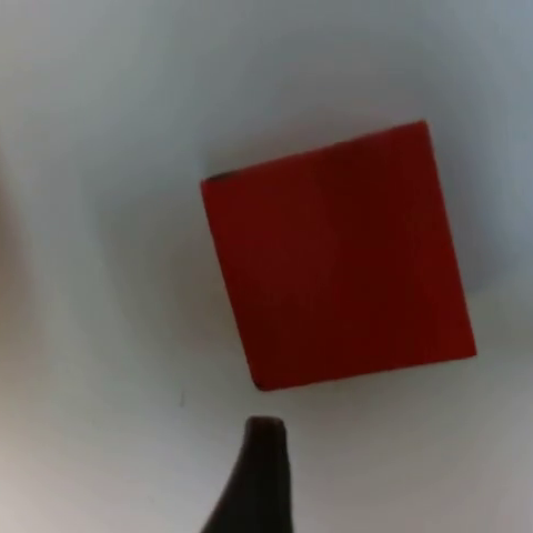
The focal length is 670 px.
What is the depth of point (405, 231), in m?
0.14
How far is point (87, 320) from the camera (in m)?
0.22
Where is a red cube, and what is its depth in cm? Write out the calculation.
Location: (332, 238)
Opposite edges: (226, 287), (449, 238)
Apparent size = √((449 - 226)² + (287 - 238)²) = 228 px
Real size ≈ 4.8 cm
Distance from the camera = focal length × real size / apparent size = 670 × 4.8 / 228 = 14.1 cm
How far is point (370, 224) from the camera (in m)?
0.14
